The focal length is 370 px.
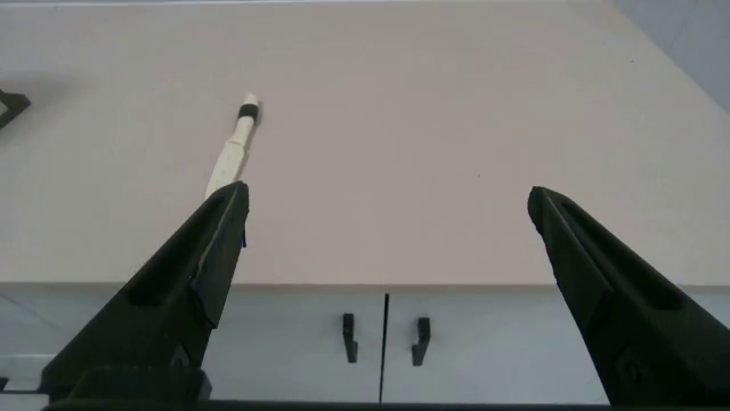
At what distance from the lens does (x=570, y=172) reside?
37.5 centimetres

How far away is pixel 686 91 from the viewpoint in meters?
0.446

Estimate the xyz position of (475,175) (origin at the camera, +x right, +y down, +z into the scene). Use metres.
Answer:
(0.114, -0.030, 0.380)

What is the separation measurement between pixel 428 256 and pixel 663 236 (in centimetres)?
20.8

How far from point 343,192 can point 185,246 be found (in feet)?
0.934

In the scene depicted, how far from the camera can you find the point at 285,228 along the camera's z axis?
348 millimetres

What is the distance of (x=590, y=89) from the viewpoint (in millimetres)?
457

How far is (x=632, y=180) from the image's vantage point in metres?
0.365

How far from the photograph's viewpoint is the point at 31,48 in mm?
563

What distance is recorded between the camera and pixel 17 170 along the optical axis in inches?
15.89

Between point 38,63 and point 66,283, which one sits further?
point 38,63

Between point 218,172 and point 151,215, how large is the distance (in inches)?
2.96

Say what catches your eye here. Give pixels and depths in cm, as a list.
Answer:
- knife (228,154): 39.8 cm

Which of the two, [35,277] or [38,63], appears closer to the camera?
[35,277]

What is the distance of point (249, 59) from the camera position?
0.519m

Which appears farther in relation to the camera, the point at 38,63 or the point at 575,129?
the point at 38,63

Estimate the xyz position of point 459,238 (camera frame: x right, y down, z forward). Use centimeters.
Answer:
(8.6, 3.0, 33.5)

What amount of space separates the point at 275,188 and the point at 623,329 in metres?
0.334
